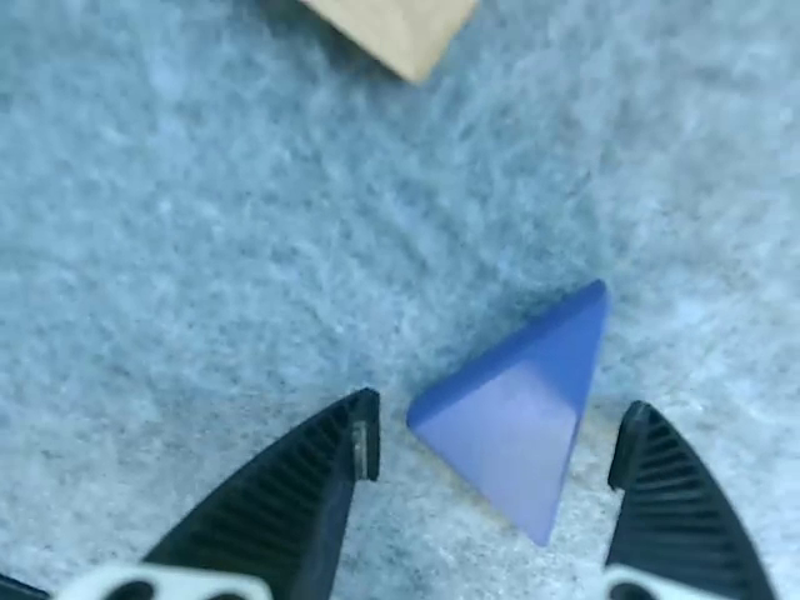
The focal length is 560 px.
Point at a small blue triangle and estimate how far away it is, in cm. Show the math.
Position in the image: (501, 419)
Opposite edges: (445, 378), (581, 416)
Size in the image = sqrt((581 - 445)**2 + (416 - 378)**2) = 141 px
Physical size ~ 2.7 cm
Distance from the camera = focal length * physical size / size in the image = 560 * 2.7 / 141 = 10.7 cm
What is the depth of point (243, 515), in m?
0.086
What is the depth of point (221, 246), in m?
0.105
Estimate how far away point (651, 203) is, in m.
0.098
